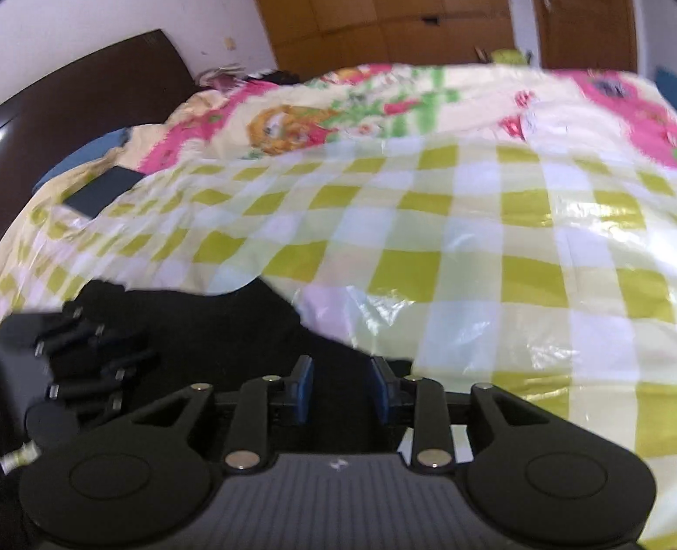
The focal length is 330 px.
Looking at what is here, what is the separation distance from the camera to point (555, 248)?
235mm

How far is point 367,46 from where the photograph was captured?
1672mm

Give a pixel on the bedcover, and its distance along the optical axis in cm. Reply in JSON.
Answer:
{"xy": [473, 255], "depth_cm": 25.6}

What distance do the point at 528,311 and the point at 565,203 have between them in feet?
0.500

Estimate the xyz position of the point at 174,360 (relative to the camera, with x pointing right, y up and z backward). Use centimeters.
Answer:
(-13.7, -7.0, -24.0)

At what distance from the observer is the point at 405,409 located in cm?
8.9

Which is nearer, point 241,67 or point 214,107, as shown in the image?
point 214,107

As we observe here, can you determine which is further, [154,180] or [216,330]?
[154,180]

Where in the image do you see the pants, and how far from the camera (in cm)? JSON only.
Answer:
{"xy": [220, 325], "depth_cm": 26.0}

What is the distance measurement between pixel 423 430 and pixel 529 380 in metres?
0.142

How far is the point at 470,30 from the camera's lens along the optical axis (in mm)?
1367

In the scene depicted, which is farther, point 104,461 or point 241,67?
point 241,67

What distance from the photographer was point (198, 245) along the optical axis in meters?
0.371

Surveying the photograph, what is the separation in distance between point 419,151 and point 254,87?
990mm

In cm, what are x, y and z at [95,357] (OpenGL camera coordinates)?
(-20.0, -6.5, -20.6)

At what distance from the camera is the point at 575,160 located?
12.25 inches

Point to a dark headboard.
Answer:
[80, 107]

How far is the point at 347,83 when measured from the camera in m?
0.844

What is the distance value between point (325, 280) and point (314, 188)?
17.6 cm

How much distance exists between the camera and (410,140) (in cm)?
45.6
